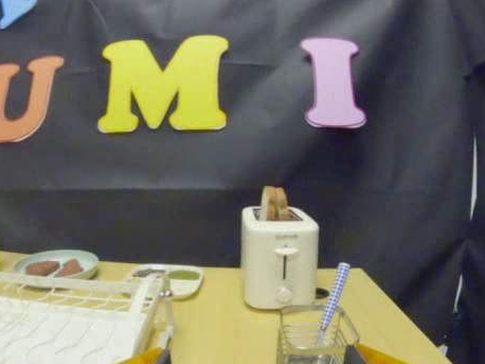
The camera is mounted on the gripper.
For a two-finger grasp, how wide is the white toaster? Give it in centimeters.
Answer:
12.5
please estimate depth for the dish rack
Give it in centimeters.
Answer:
37.7
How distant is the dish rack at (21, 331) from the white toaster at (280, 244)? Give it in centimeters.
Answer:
43.2
